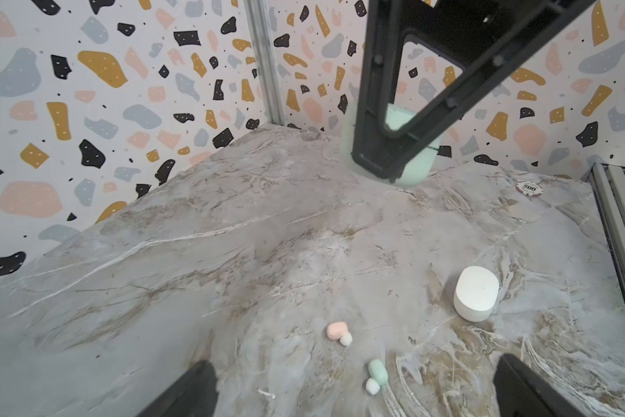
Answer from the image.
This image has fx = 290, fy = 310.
**Is the mint earbud seen at (378,372) found on the right side of the jaws from the camera's view?**
Yes.

**Is the pink earbud seen at (334,330) rightward of where the gripper currently is?**
No.

**How far is the mint earbud seen at (378,372) beyond where the jaws currently end, along the gripper axis in cm? Just the number.**
11.0

